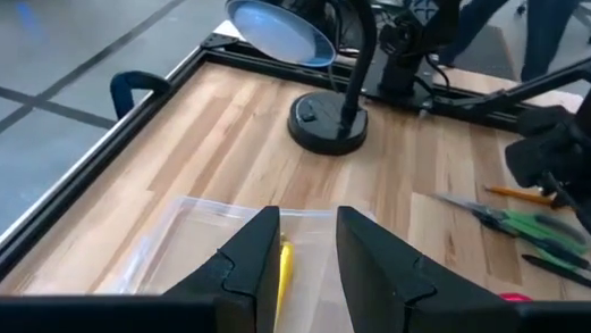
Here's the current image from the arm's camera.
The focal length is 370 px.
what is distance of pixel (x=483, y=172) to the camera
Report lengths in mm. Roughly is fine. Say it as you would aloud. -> Five hundred sixty-four millimetres
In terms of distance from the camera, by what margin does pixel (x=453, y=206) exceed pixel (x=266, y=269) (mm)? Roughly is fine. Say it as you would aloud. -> Four hundred thirty-seven millimetres
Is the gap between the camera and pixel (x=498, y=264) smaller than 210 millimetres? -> No
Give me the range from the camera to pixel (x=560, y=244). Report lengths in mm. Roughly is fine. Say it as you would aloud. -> Four hundred sixty-eight millimetres
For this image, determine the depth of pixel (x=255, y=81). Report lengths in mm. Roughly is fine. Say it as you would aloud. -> Six hundred seventy-six millimetres
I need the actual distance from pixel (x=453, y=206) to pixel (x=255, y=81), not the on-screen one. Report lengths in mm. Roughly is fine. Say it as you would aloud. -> Three hundred ninety-five millimetres
